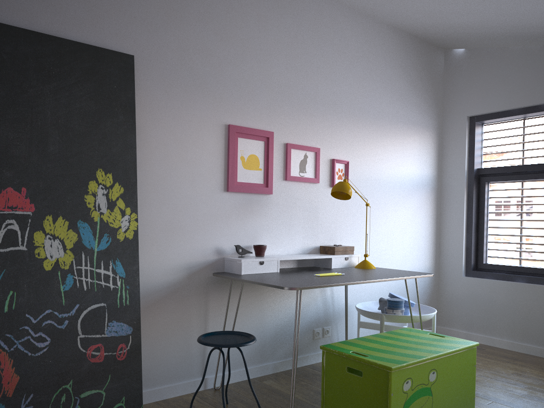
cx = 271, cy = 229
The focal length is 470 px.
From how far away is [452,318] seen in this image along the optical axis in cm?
458

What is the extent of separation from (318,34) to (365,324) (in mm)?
2256

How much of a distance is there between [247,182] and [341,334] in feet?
5.02

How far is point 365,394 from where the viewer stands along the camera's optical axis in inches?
92.1

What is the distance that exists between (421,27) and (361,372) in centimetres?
296

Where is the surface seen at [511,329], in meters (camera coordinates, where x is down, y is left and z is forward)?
(0.88, -2.11, 4.14)

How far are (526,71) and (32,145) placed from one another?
391cm

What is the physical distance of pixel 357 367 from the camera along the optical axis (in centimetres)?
238

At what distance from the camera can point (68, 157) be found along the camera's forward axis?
7.84 ft

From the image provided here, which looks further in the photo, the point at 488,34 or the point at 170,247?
the point at 488,34

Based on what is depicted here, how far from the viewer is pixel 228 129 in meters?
3.10

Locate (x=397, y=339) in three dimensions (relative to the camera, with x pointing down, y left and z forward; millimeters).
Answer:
(638, -726, 2730)

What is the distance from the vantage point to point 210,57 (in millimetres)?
2999

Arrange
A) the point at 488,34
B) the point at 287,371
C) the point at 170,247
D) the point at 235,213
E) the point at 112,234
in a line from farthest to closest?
the point at 488,34
the point at 287,371
the point at 235,213
the point at 170,247
the point at 112,234

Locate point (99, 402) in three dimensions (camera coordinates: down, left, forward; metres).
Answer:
(0.88, 0.88, 2.40)

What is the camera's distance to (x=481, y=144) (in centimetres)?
453

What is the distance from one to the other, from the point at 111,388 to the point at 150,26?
203cm

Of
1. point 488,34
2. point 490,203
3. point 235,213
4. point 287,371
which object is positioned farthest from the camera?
point 490,203

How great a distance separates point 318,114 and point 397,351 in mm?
1919

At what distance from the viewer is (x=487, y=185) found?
14.7 ft

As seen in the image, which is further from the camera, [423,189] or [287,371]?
[423,189]

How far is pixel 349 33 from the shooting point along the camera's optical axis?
12.5 ft

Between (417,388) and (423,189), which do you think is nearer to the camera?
(417,388)
